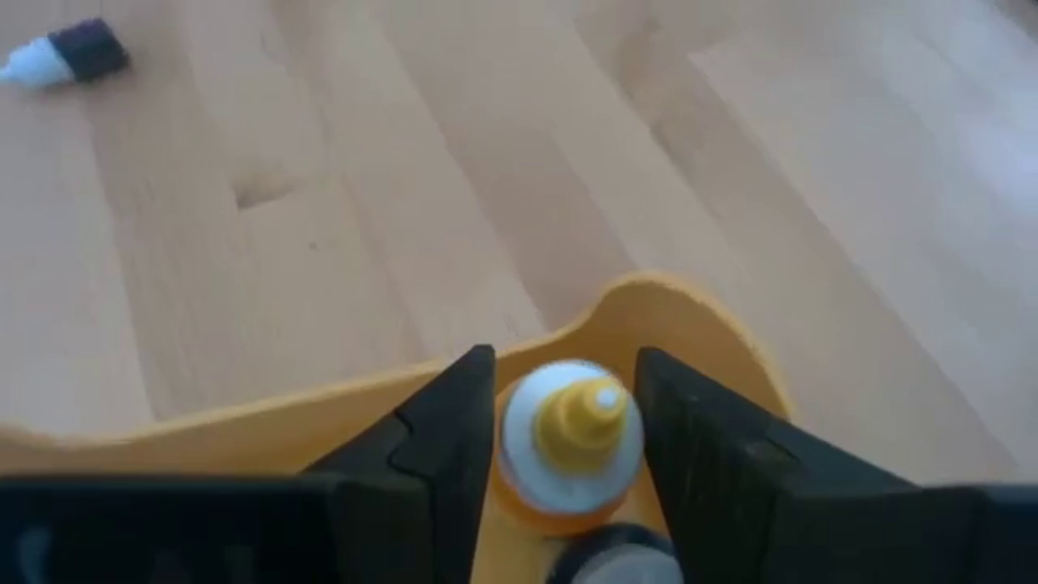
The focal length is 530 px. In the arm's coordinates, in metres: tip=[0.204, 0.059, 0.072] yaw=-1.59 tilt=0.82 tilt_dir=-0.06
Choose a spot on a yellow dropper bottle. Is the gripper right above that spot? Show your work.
Yellow dropper bottle: at (565, 437)
Where the gripper would land: (568, 380)
Offset right in the image ≈ -0.003 m
Offset up in the image ≈ -0.014 m
Image right, in the arm's axes = (cos(yaw), sin(yaw)) = (cos(-1.59), sin(-1.59)) = (-0.019, -1.000)
Image up, in the arm's axes = (-sin(yaw), cos(yaw)) = (1.000, -0.019)
Move = offset right * image right + offset up * image up = -0.003 * (-0.019, -1.000) + (-0.014) * (1.000, -0.019) = (-0.014, 0.003) m
Goal = tip + move = (0.204, 0.059) + (-0.014, 0.003) = (0.190, 0.062) m
Length of the move = sqrt((-0.014)^2 + 0.003^2) = 0.014 m
Lined up (within 0.02 m)? 0.014 < 0.02, so yes
